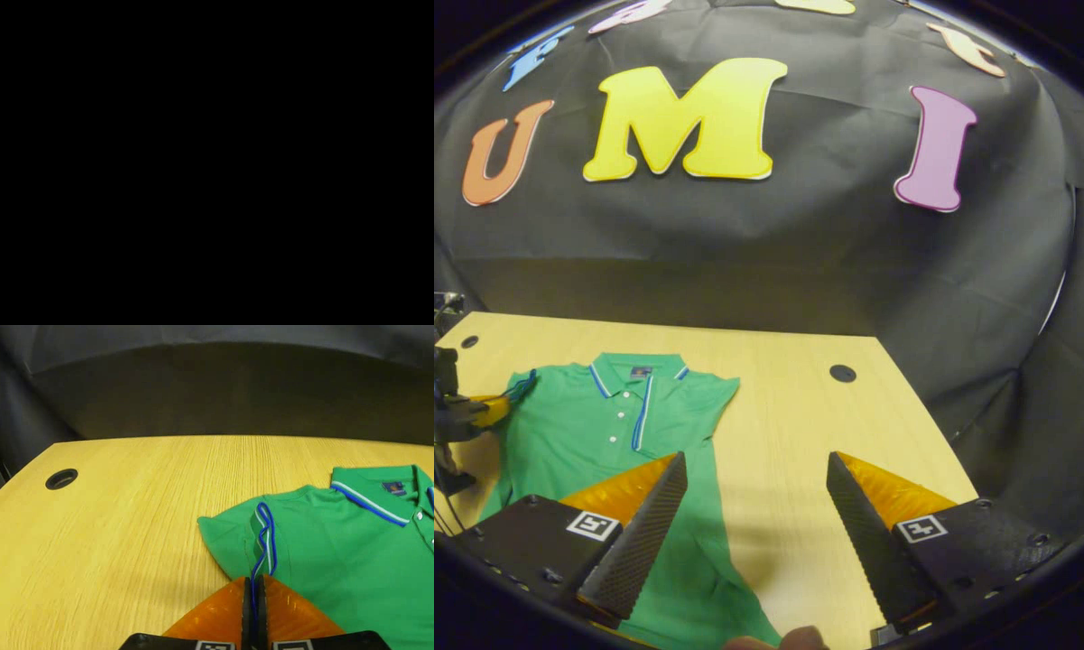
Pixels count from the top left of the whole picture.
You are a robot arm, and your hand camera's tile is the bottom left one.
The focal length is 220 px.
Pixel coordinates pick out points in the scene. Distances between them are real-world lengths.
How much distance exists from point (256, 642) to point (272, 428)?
1.039 feet

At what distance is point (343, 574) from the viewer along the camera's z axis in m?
0.142

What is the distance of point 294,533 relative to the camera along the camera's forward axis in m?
0.184

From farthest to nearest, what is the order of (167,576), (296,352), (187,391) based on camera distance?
(187,391)
(296,352)
(167,576)

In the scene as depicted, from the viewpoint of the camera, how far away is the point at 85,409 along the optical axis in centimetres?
31.7

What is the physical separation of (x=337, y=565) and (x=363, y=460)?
0.207m

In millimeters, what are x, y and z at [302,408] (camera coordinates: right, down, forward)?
(123, -135, 284)

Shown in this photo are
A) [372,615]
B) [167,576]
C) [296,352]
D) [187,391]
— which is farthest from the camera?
[187,391]

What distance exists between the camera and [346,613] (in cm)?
11.1

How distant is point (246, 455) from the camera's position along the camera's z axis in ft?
0.971

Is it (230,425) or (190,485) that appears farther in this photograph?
(230,425)

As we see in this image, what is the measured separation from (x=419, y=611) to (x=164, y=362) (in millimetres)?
434

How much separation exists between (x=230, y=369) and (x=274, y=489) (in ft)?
0.632

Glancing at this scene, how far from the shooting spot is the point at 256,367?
248mm

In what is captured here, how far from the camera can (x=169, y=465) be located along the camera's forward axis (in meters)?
0.287

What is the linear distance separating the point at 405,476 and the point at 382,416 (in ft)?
0.417

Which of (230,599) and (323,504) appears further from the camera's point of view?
(323,504)

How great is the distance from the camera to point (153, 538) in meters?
0.202

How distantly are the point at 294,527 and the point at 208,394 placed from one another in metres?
0.235

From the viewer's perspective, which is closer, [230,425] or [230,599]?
[230,599]

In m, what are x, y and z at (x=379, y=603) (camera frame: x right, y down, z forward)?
(0.121, 0.106, 0.110)

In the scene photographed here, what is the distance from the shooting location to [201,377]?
269 mm

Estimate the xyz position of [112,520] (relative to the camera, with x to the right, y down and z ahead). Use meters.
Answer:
(-0.119, 0.041, 0.223)
